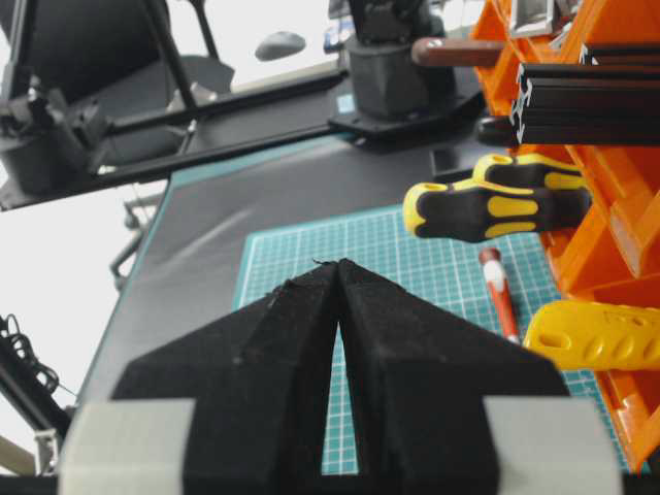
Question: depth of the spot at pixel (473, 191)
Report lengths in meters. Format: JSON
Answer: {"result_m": 0.321}

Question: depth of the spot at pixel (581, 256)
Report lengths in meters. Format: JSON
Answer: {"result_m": 0.294}

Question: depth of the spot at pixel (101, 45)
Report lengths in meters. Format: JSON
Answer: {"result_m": 1.779}

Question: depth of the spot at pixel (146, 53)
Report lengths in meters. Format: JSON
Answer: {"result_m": 1.851}

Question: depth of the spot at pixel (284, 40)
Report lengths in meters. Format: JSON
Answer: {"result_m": 1.186}

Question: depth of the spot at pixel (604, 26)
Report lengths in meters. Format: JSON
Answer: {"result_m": 0.227}

